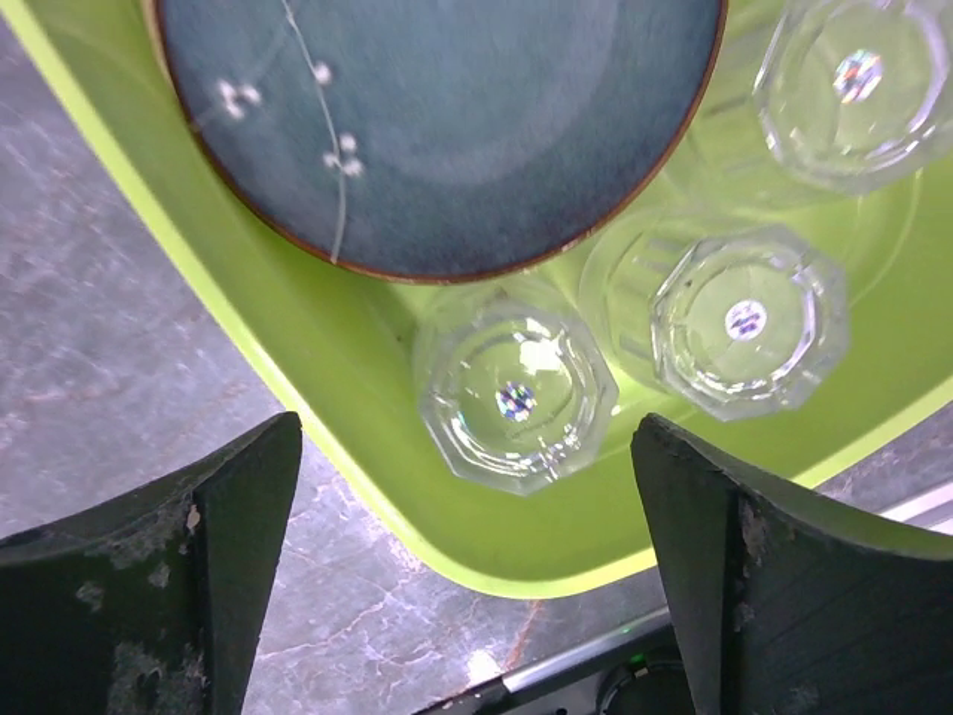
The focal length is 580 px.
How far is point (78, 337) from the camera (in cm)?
28.3
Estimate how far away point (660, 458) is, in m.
0.130
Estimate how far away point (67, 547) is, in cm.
7.1
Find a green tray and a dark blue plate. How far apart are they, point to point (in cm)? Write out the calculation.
Green tray: pixel (322, 331), depth ≈ 23.4 cm
Dark blue plate: pixel (422, 140), depth ≈ 23.6 cm
Gap in the image plane ≈ 8.7 cm
Depth gap = 23.6 - 23.4 = 0.2 cm
Total distance = √(gap in the image plane² + depth gap²) = √(8.7² + 0.2²) = 8.7 cm
